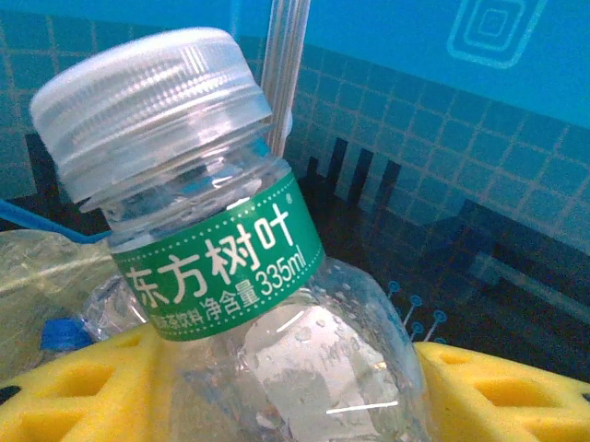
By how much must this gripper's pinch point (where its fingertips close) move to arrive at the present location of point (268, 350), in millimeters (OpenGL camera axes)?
(-6, 11, 29)

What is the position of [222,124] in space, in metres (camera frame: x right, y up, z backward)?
(-0.013, 0.017, -0.065)

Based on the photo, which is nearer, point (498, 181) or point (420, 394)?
point (420, 394)

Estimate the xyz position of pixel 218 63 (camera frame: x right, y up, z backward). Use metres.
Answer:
(-0.014, 0.029, -0.065)

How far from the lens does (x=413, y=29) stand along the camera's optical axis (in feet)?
1.320

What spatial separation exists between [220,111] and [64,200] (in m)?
0.420

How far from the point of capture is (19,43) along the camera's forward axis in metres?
0.312

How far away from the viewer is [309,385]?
0.198 feet

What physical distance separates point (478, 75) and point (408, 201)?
16.4 centimetres

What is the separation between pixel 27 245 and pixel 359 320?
231 millimetres

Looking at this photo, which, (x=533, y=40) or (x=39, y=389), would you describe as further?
(x=533, y=40)

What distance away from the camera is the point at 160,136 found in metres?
0.061

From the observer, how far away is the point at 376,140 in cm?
47.4

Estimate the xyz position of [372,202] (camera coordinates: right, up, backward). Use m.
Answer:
(0.109, 0.026, -0.505)

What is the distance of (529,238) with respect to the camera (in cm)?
38.7

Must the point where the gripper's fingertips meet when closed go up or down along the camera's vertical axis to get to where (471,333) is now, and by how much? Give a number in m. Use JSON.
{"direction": "down", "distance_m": 0.113}

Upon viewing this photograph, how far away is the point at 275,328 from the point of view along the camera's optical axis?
0.218 feet

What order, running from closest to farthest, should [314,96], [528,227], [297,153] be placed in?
1. [528,227]
2. [314,96]
3. [297,153]

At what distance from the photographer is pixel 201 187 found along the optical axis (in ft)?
0.210

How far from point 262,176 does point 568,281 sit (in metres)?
0.430

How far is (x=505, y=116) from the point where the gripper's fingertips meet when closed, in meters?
0.379

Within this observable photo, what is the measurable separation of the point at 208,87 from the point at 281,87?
0.495m

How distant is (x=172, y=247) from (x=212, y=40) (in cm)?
3.8

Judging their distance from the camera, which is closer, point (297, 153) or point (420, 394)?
point (420, 394)

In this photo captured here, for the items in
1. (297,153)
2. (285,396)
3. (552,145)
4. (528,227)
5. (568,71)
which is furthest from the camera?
(297,153)

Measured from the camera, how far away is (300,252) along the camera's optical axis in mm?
71

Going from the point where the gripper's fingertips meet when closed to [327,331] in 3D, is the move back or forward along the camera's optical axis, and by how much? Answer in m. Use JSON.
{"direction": "back", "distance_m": 0.027}
